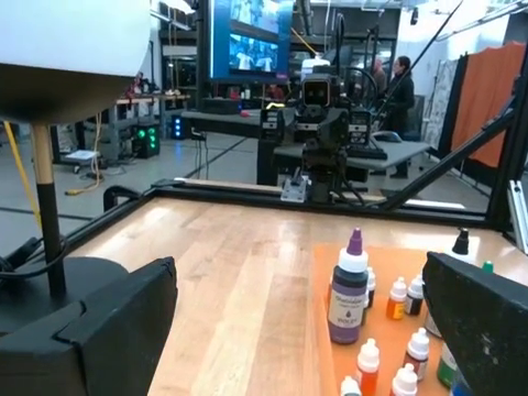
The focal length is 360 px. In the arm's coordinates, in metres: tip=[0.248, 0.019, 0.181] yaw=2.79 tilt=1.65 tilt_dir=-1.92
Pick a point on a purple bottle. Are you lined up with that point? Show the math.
Purple bottle: pixel (351, 292)
Spot straight below the gripper: below the image
Gap right in the image: about 0.084 m
Gap up in the image: about 0.213 m
Image right, in the arm's axes = (cos(yaw), sin(yaw)) = (cos(2.79), sin(2.79)) = (-0.939, 0.344)
Image up, in the arm's axes = (-sin(yaw), cos(yaw)) = (-0.344, -0.939)
Move = gap right * image right + gap up * image up = 0.084 * (-0.939, 0.344) + 0.213 * (-0.344, -0.939) = (-0.152, -0.171) m
Target = tip + move = (0.248, 0.019) + (-0.152, -0.171) = (0.096, -0.152) m
Distance to move = sqrt((-0.152)^2 + (-0.171)^2) = 0.229 m
Lined up (within 0.02 m)? 0.229 >= 0.02, so no
